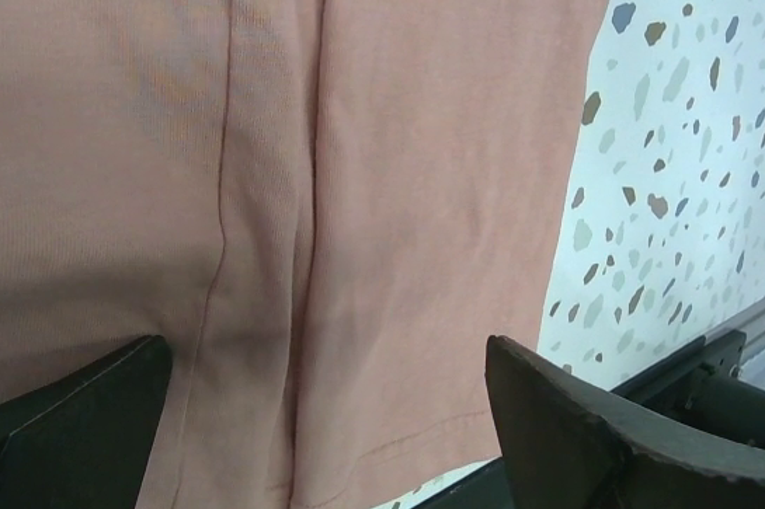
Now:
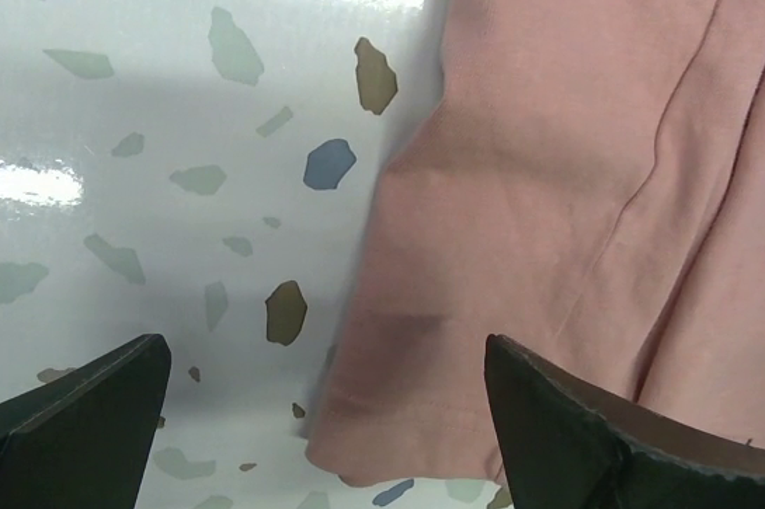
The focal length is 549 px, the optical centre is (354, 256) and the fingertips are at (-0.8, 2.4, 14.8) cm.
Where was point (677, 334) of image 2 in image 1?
[306, 393]
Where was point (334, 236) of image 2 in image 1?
out of view
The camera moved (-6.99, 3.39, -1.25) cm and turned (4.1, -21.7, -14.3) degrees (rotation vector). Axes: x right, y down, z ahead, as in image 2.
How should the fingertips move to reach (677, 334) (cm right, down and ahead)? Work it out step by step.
Same point in image 1: (306, 393)
Lens distortion: small
With the camera's turn undone = (306, 393) rotated by (-4.1, 21.7, 14.3) degrees = (478, 450)
Parallax in x = 478 - 677 = -199 px
Pixels from centre = 478 - 354 = 124 px
Depth = (focal length * move right - pixels from centre * move ahead) / parallax = (549 * (-6.99) - 124 * (-1.25)) / (-199) = (-3837.51 - (-155)) / (-199) = -3682.51 / (-199) = 18.5 cm
Right of the camera = (x - centre x) * depth / focal length = (677 - 354) * 18.5 / 549 = 10.9 cm
Down from the camera = (y - centre y) * depth / focal length = (334 - 256) * 18.5 / 549 = 2.6 cm
From the fingertips = (right, down, depth) - fingertips = (10.9, 2.6, 18.5) - (-0.8, 2.4, 14.8) = (11.7, 0.2, 3.7) cm
Between the fingers? no
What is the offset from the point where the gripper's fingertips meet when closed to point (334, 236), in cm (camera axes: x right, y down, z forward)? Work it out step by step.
Same point in image 1: out of view, so can't triangulate
Depth ~ 15.6 cm
Right of the camera = (x - centre x) * depth / focal length = (334 - 354) * 15.6 / 549 = -0.6 cm
Down from the camera = (y - centre y) * depth / focal length = (236 - 256) * 15.6 / 549 = -0.6 cm
From the fingertips = (right, down, depth) - fingertips = (-0.6, -0.6, 15.6) - (-0.8, 2.4, 14.8) = (0.2, -3.0, 0.8) cm
Between the fingers? no
